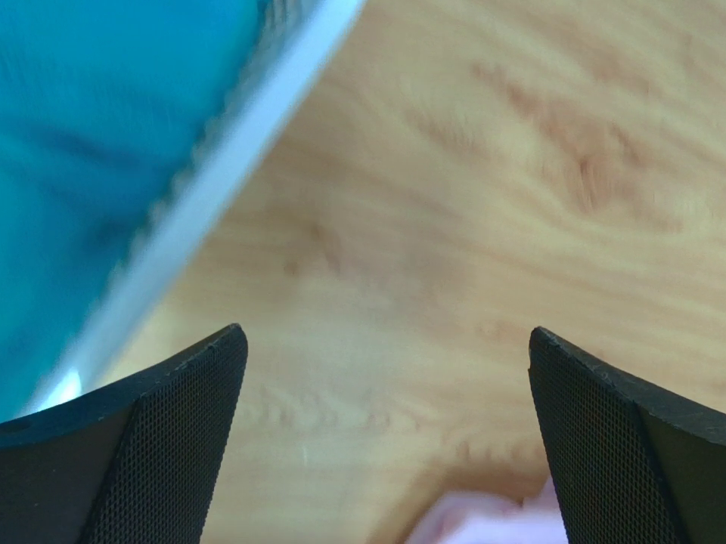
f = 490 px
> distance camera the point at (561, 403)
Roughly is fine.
~118 millimeters
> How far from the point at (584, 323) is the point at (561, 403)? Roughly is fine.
~196 millimeters
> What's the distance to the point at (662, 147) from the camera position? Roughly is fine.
~294 millimeters
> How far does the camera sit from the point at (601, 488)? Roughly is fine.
~96 millimeters
